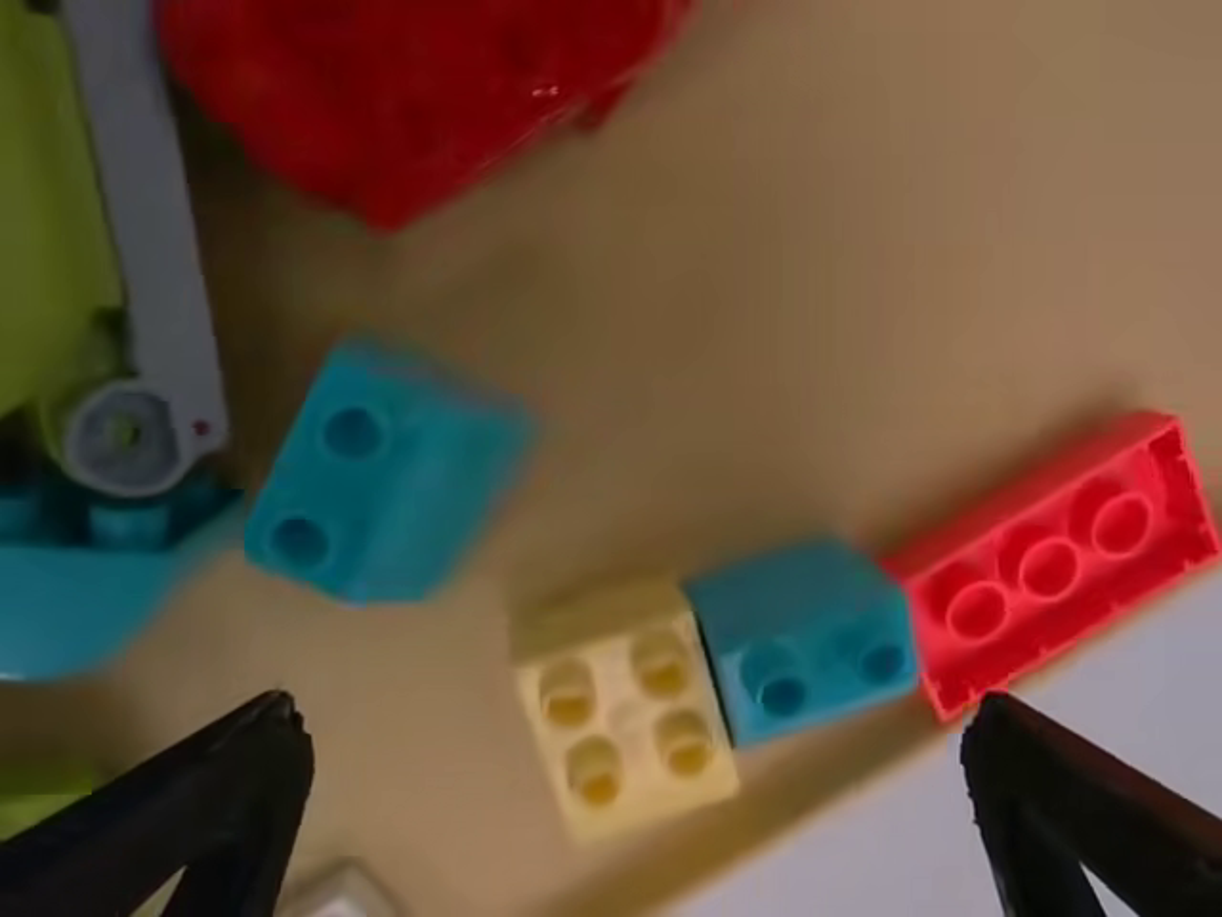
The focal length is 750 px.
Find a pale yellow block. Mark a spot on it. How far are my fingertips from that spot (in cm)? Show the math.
Where the fingertips would meet: pixel (631, 736), depth ≈ 9.5 cm
Pale yellow block: pixel (617, 692), depth ≈ 12.6 cm
Ahead = object depth − fingertip depth = 12.6 − 9.5 = 3.1 cm
Right of the fingertips ≈ -0.2 cm
Down from the fingertips ≈ 0.4 cm
Straight-line distance = √(ahead² + right² + down²) = √(3.1² + (-0.2)² + 0.4²) = 3.1 cm
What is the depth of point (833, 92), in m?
0.124
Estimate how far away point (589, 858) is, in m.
0.154
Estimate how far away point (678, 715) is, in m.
0.127
